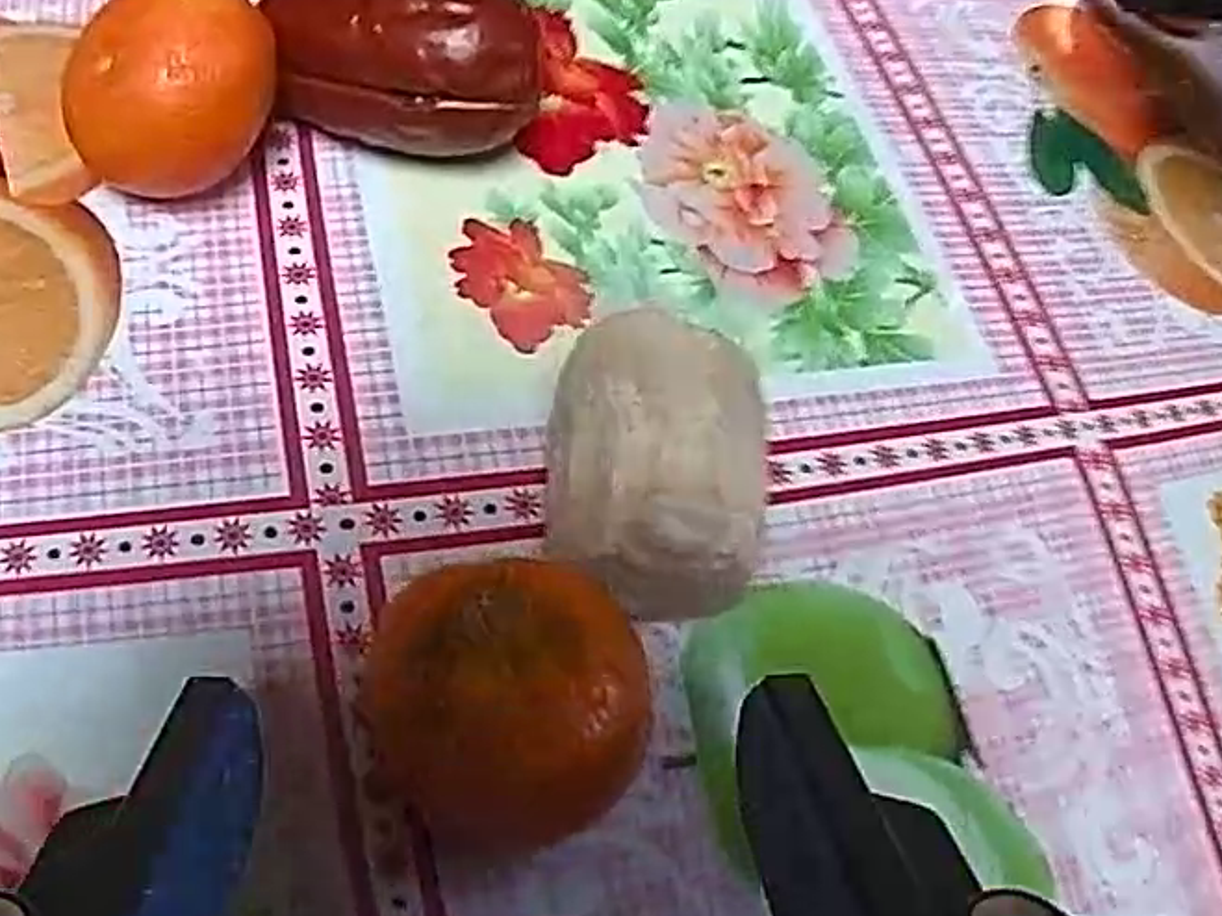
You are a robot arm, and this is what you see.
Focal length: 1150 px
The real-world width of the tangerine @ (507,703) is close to 3.0 cm.
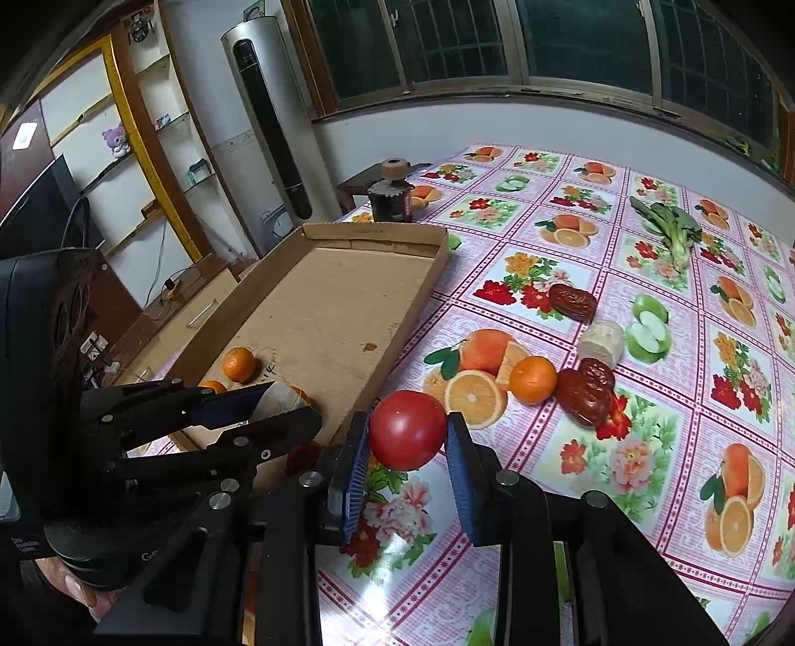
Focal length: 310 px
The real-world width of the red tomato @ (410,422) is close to 2.9 cm.
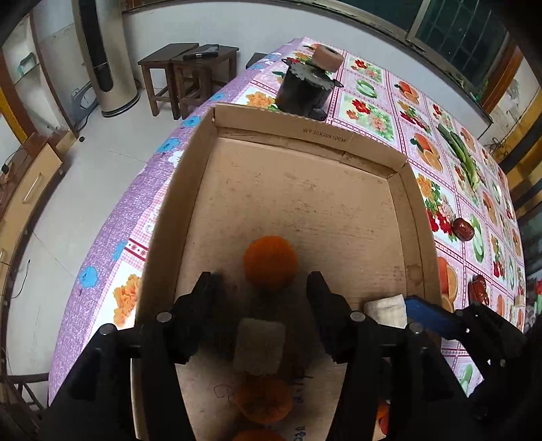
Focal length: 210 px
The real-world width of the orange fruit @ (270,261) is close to 3.2 cm.
